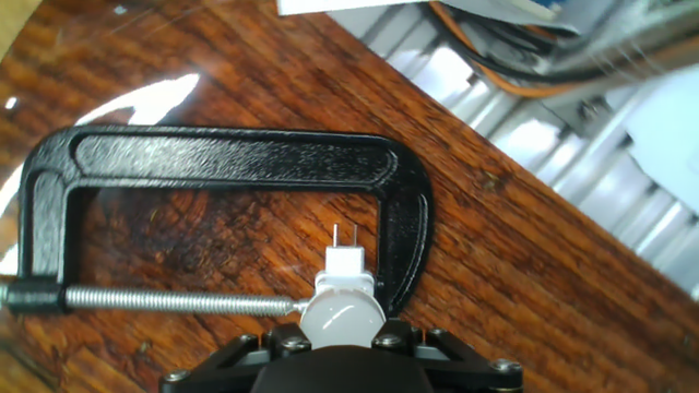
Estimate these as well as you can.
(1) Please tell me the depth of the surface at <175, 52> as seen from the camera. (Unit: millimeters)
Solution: 366 millimeters
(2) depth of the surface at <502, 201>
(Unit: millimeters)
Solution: 374 millimeters
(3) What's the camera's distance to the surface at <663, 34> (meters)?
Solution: 0.211 meters
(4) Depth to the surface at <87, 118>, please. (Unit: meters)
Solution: 0.366 meters
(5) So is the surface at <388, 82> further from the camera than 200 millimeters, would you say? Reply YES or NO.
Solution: YES
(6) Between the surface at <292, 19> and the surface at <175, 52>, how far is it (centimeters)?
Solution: 9.0 centimeters
